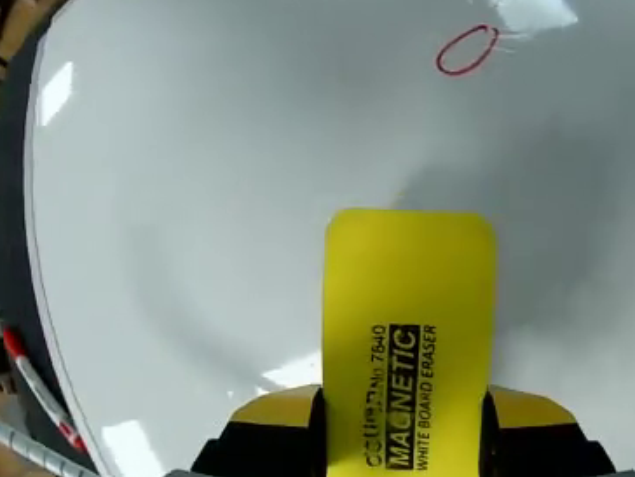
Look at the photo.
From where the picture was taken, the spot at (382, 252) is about 9.5 centimeters away.
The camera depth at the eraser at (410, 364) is 8.9 centimeters.
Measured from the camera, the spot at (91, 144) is 23.4 centimeters away.
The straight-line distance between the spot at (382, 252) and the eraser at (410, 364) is 3.0 centimeters.
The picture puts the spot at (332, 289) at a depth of 9.7 centimeters.
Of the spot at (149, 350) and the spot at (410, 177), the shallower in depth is the spot at (410, 177).
